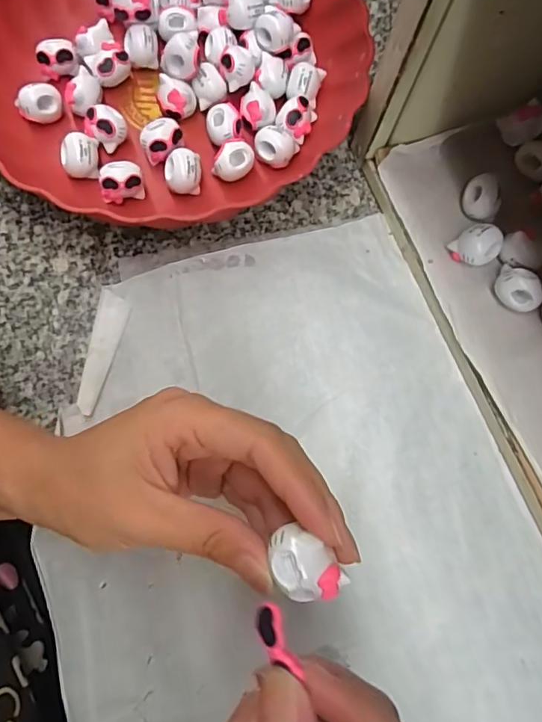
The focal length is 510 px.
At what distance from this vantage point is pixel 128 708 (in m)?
0.24

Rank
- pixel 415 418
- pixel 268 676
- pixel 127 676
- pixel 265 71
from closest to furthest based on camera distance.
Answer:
pixel 268 676, pixel 127 676, pixel 415 418, pixel 265 71

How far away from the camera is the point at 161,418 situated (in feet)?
0.59

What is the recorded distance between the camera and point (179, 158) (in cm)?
29.5

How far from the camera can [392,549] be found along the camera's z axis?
265mm

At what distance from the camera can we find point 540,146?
30.2 cm

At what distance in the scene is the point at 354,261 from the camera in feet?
1.00

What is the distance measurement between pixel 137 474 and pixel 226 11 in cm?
29.8

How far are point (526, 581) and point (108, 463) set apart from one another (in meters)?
0.22

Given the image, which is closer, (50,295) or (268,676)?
(268,676)

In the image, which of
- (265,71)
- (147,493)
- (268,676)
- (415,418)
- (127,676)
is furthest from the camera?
(265,71)

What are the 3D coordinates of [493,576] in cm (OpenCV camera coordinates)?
(11.0, 10.7, 26.4)

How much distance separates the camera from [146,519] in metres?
0.18

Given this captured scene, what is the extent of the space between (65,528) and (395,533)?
162 mm

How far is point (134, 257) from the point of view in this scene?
0.983 feet

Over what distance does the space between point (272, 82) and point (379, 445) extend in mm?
231

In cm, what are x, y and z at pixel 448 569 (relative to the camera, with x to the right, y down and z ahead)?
(8.8, 10.4, 26.3)

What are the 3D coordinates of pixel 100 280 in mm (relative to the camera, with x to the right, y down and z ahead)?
(-100, -47, 294)

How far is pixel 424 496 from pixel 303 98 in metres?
0.24

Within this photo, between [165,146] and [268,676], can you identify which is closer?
[268,676]

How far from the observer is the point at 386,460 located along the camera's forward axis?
275 mm

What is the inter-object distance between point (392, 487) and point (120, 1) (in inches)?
13.08

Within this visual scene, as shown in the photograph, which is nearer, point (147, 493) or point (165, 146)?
point (147, 493)
